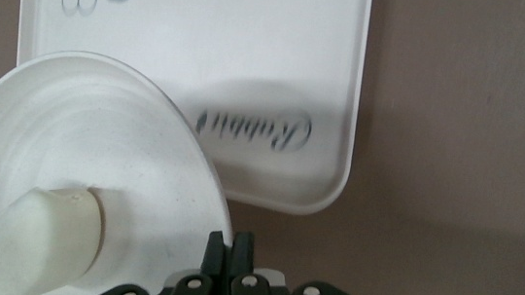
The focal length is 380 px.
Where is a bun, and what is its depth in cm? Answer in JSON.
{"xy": [36, 244], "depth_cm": 16.3}
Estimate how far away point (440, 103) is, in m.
0.211
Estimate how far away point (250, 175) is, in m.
0.254
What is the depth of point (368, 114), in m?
0.226
